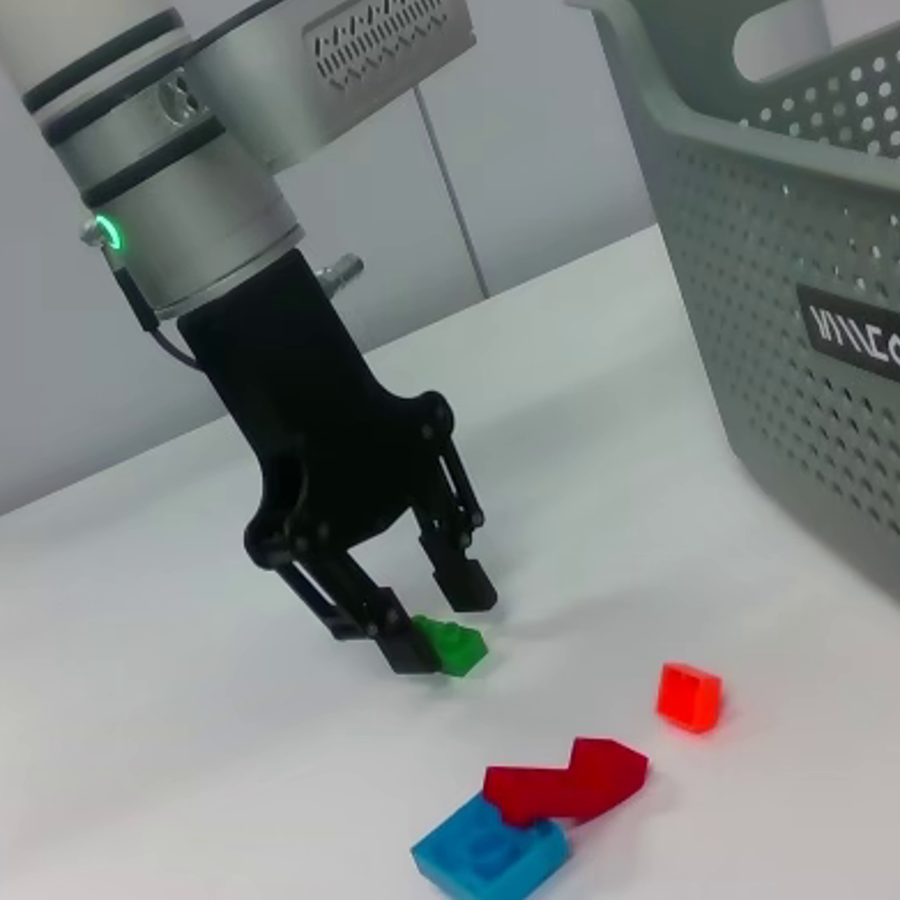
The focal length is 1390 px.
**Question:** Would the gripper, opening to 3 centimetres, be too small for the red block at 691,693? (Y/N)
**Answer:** N

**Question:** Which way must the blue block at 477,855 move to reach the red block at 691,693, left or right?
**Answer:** right

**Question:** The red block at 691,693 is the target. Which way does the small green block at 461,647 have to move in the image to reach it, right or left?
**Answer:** right

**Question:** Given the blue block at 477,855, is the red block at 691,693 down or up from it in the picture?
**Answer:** up

